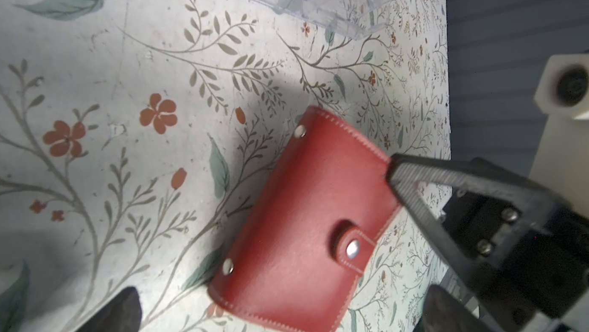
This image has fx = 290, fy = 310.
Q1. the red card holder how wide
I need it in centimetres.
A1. 6.8 cm

